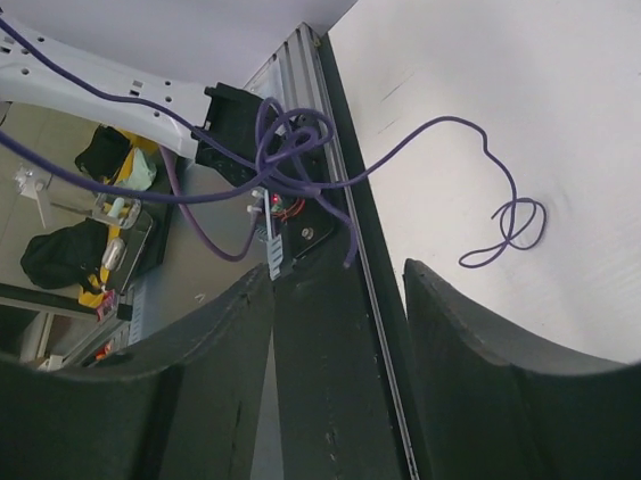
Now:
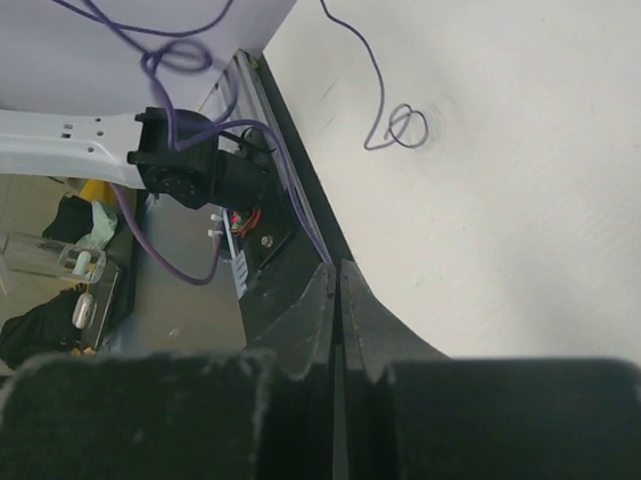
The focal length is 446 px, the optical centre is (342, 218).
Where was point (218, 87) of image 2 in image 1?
[275, 57]
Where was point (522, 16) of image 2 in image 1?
[617, 64]
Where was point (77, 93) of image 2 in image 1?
[138, 44]
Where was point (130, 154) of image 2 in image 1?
[195, 129]
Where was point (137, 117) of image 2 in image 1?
[206, 90]
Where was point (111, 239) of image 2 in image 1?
[147, 189]
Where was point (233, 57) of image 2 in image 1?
[296, 30]
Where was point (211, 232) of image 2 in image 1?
[250, 208]
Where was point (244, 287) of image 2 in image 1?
[277, 271]
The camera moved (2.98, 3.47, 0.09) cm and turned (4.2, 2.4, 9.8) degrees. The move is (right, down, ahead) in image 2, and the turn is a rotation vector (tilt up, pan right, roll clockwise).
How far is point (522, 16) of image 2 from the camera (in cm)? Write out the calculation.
In image 1: (617, 64)
Lens distortion: small
With the camera's turn undone = (617, 64) rotated by (-4.2, -2.4, -9.8) degrees = (560, 62)
Parallax in y = 62 - 16 = 46 px
Pixels from centre = 62 - 218 = -156 px
Depth = (focal length × move down - pixels from centre × move ahead) / parallax = (446 × 3.47 - (-156) × 0.09) / 46 = (1547.62 - (-14.04)) / 46 = 1561.66 / 46 = 33.9 cm
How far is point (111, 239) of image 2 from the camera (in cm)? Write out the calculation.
In image 1: (147, 189)
Lens distortion: small
With the camera's turn undone = (147, 189) rotated by (-4.2, -2.4, -9.8) degrees = (125, 257)
Parallax in y = 257 - 239 = 18 px
Pixels from centre = 257 - 218 = 39 px
Depth = (focal length × move down - pixels from centre × move ahead) / parallax = (446 × 3.47 - 39 × 0.09) / 18 = (1547.62 - 3.51) / 18 = 1544.11 / 18 = 85.8 cm
